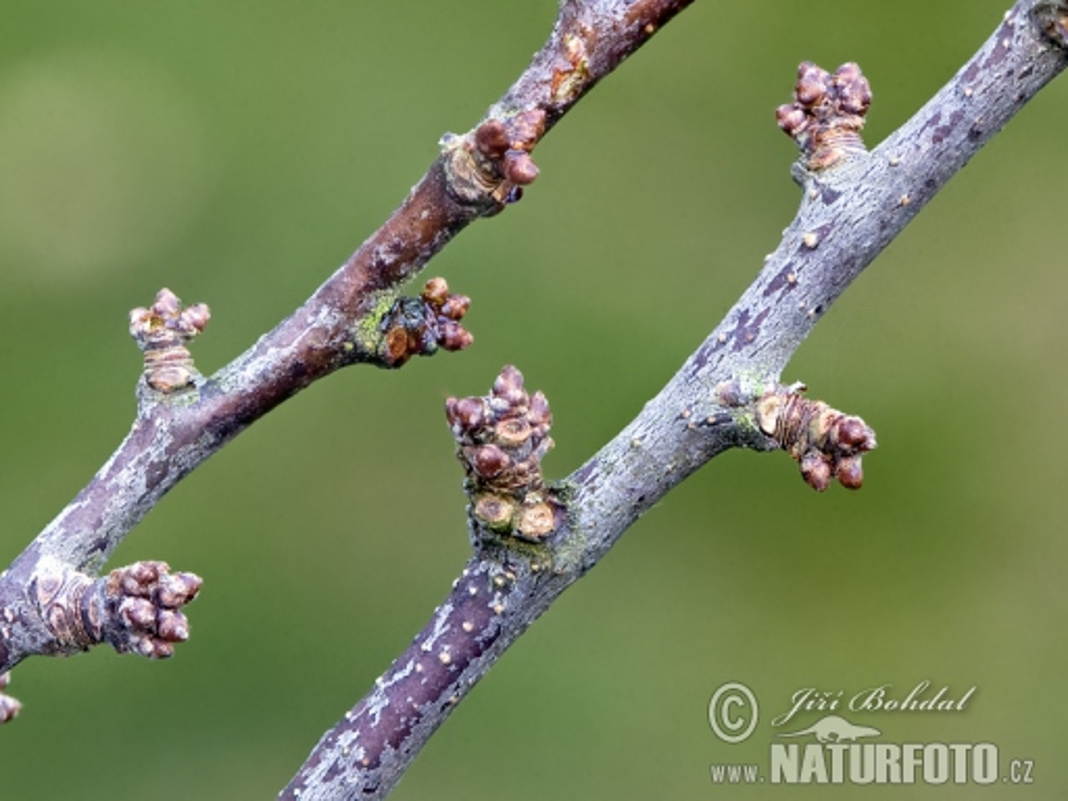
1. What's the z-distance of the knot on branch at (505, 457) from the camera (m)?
About 0.217 m
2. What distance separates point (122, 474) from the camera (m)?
About 0.221 m
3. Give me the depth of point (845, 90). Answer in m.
About 0.228 m
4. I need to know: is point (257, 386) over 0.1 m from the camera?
Yes
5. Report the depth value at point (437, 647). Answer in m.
About 0.220 m
